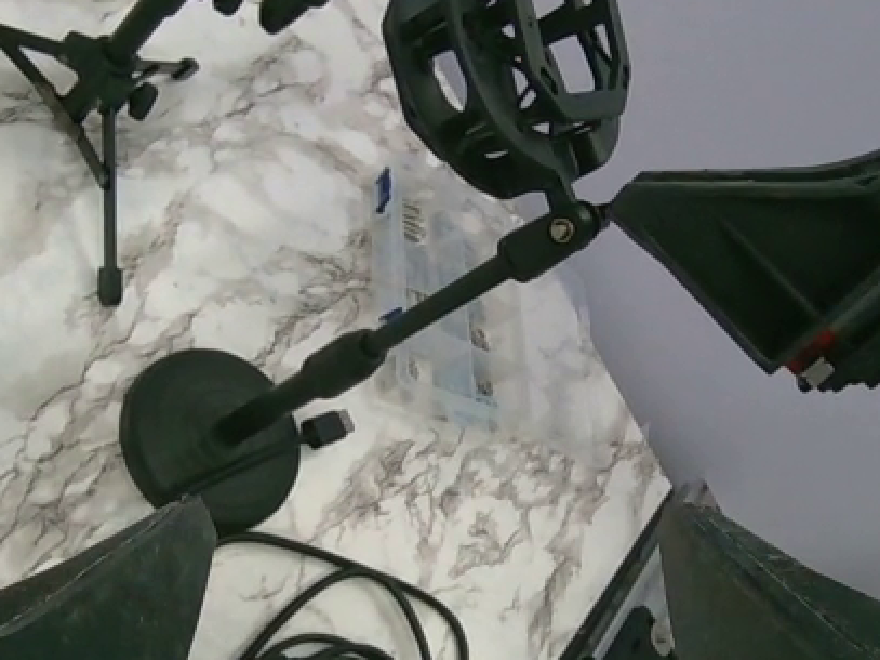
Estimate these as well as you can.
The sideways correction needed to align the end effector with the black stand at (x=113, y=83) is 186 millimetres to the left.
Relative to the camera, the shock mount stand at (x=200, y=410) sits at a depth of 477 millimetres.
Relative to the gripper, the shock mount stand at (x=200, y=410) is on the left.
